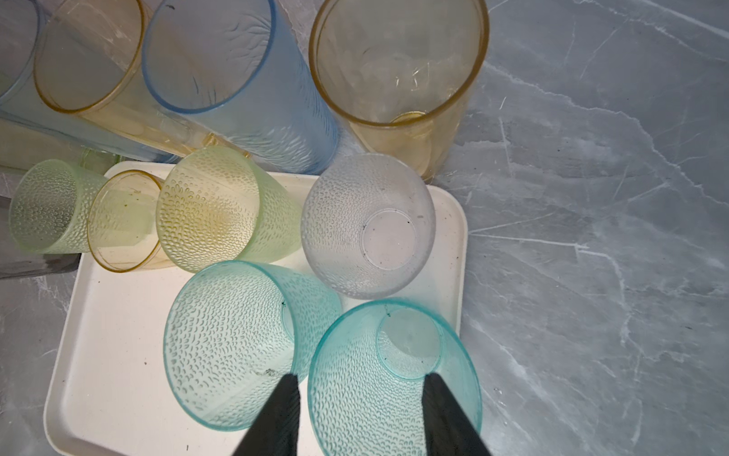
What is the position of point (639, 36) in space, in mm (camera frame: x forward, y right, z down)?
(242, 225, -147)

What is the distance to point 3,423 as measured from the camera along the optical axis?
1.098 feet

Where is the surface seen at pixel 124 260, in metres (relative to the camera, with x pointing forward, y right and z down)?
(0.246, -0.192, 0.024)

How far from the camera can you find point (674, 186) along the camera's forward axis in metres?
0.225

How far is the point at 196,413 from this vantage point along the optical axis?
162 millimetres

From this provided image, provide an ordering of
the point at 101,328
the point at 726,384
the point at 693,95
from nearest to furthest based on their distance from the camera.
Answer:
the point at 726,384
the point at 693,95
the point at 101,328

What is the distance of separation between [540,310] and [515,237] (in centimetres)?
5.5

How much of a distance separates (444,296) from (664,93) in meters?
0.227

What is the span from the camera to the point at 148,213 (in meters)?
0.279

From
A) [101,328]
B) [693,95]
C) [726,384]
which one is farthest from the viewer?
[101,328]

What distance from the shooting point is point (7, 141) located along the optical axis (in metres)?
0.248

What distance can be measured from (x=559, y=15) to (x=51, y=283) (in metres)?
0.575

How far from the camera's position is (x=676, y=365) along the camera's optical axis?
21.3cm

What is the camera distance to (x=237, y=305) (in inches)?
8.62

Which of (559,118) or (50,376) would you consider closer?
(559,118)

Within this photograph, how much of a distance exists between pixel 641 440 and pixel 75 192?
463 millimetres

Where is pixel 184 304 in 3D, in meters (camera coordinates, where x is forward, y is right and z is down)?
(0.173, -0.101, 0.040)

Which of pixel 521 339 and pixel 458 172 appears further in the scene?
pixel 458 172

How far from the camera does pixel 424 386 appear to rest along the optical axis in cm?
9.2

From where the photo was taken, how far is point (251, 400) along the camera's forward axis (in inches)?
7.16

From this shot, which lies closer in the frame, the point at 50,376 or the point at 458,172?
the point at 458,172

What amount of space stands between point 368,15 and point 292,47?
0.151ft

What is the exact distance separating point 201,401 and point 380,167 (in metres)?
0.156
